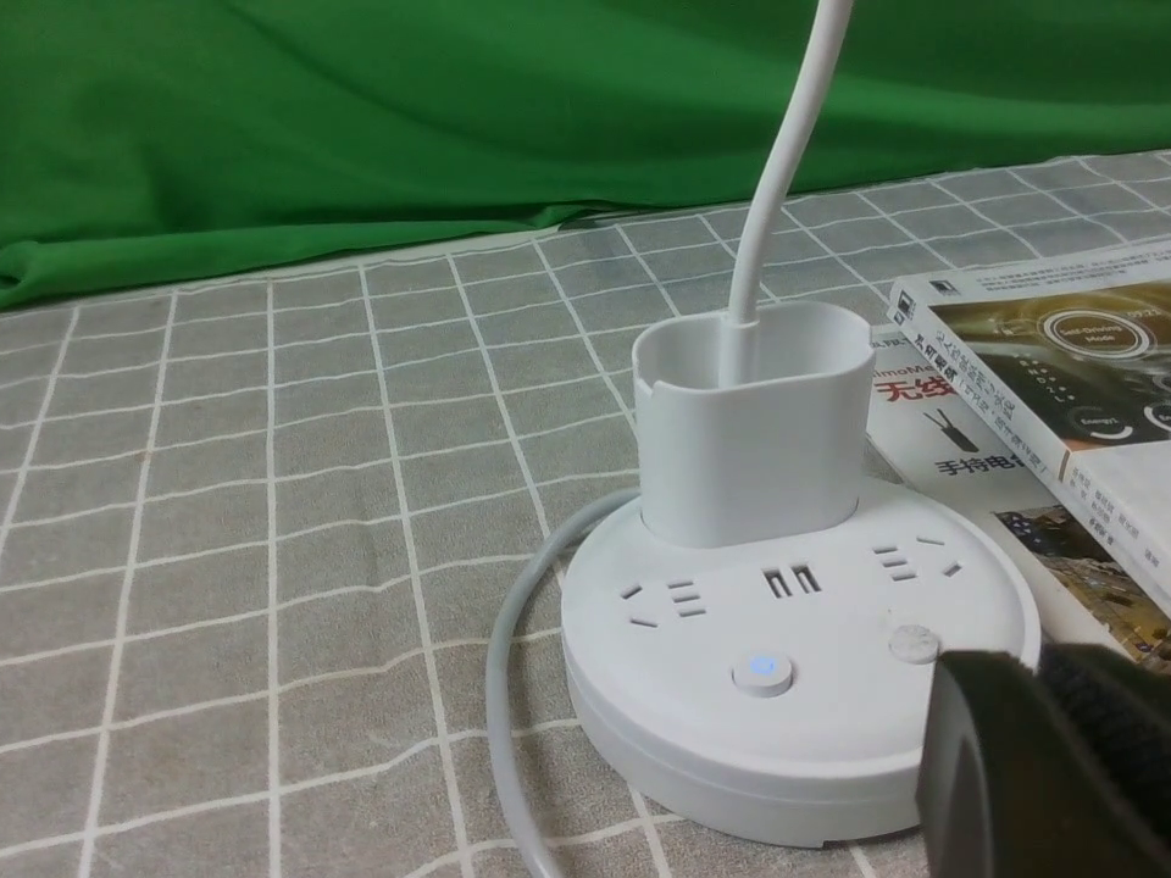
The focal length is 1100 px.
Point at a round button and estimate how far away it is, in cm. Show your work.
Location: (764, 672)
Opposite edges: (732, 674), (792, 674)
Size in the image = 792 - 732 = 60 px
Actual size: about 1.5 cm
Distance from the camera = focal length * actual size / size in the image = 1100 * 1.5 / 60 = 27.5 cm
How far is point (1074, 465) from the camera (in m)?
0.343
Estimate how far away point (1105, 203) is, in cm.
59.5
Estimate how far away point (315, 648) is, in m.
0.340
